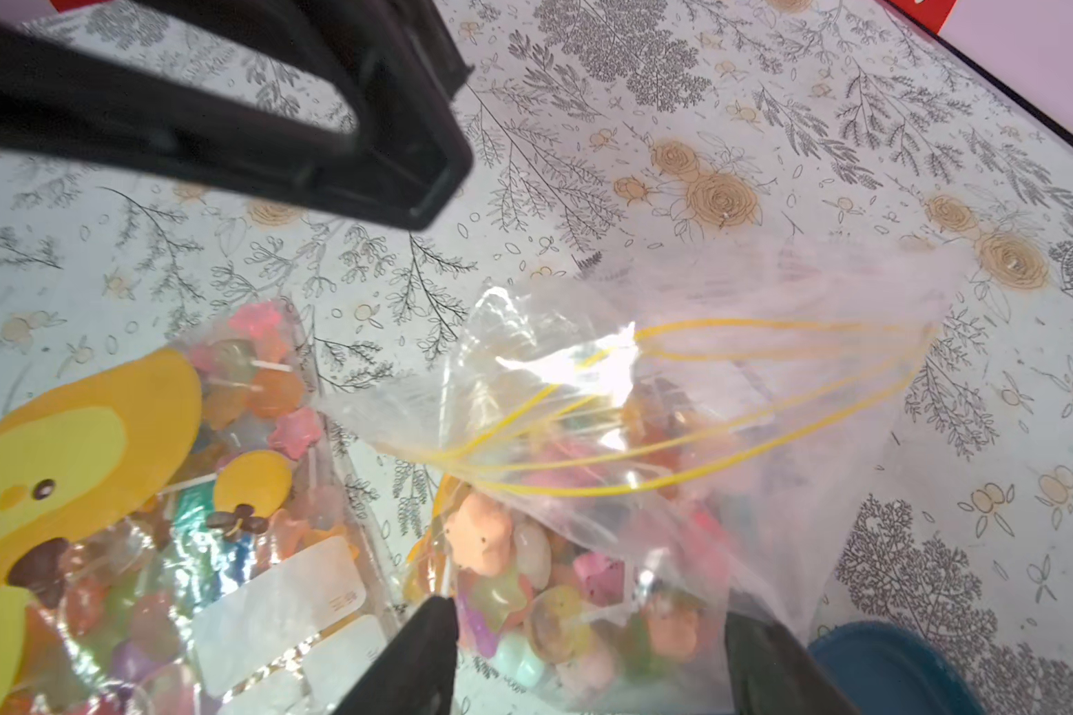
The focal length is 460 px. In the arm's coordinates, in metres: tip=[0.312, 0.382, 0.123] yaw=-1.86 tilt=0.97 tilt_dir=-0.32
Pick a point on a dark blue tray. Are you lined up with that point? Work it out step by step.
Dark blue tray: at (910, 696)
Going straight down, the gripper lands at: (576, 633)
Offset right in the image ≈ 0.129 m
Offset up in the image ≈ -0.019 m
Image right, in the arm's axes = (cos(yaw), sin(yaw)) = (cos(-1.86), sin(-1.86)) = (-0.285, -0.958)
Image up, in the arm's axes = (-sin(yaw), cos(yaw)) = (0.958, -0.285)
Move = offset right × image right + offset up × image up = 0.129 × (-0.285, -0.958) + (-0.019) × (0.958, -0.285) = (-0.055, -0.118) m
New position = tip + move = (0.312, 0.382) + (-0.055, -0.118) = (0.257, 0.264) m
Distance to move = √((-0.055)² + (-0.118)²) = 0.130 m
Lined up (within 0.02 m)? 0.130 ≥ 0.02, so no
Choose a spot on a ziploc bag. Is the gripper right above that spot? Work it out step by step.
Ziploc bag: at (162, 605)
Going straight down, the gripper lands at: (576, 633)
Offset right in the image ≈ -0.155 m
Offset up in the image ≈ 0.006 m
Image right, in the arm's axes = (cos(yaw), sin(yaw)) = (cos(-1.86), sin(-1.86)) = (-0.285, -0.958)
Image up, in the arm's axes = (-sin(yaw), cos(yaw)) = (0.958, -0.285)
Move = offset right × image right + offset up × image up = -0.155 × (-0.285, -0.958) + 0.006 × (0.958, -0.285) = (0.050, 0.147) m
New position = tip + move = (0.312, 0.382) + (0.050, 0.147) = (0.362, 0.529) m
Distance to move = √(0.050² + 0.147²) = 0.155 m
Lined up (within 0.02 m)? 0.155 ≥ 0.02, so no
